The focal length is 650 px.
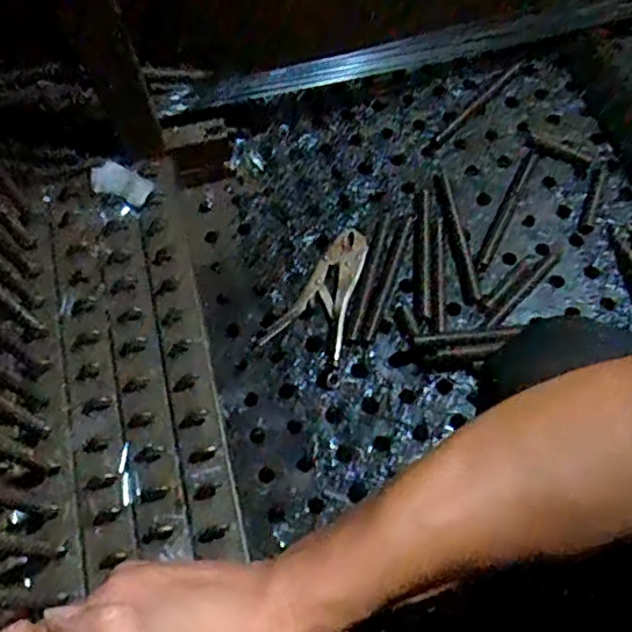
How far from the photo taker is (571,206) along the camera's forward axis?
970 millimetres

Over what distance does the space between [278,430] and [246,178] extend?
0.39 m

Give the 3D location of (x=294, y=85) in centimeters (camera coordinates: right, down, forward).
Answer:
(-3.3, -35.3, 100.1)

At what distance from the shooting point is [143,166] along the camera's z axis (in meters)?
0.90

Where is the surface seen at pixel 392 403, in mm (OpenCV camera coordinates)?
(100, 115, 858)

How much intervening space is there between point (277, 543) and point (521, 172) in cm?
65.5

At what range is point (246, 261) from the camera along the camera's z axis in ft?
3.06

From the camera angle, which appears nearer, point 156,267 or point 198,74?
point 156,267

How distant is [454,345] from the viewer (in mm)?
878

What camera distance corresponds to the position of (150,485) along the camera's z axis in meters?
0.73

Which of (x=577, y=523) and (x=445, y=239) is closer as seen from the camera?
(x=577, y=523)

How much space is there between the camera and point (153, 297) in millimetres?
837

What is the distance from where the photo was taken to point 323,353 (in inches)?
35.01

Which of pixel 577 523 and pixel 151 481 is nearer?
pixel 577 523

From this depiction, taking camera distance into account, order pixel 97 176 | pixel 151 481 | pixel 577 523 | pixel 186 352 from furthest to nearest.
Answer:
pixel 97 176, pixel 186 352, pixel 151 481, pixel 577 523

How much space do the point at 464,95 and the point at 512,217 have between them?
207mm

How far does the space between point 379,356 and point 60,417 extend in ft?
1.33

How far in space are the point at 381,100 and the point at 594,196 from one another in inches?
13.87

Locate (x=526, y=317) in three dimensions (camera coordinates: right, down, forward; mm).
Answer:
(294, 2, 914)

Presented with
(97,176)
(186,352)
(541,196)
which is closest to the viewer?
(186,352)

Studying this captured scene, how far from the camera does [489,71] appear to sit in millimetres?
1005

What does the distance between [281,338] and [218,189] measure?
25.4 centimetres

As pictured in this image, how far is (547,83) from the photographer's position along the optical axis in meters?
1.01
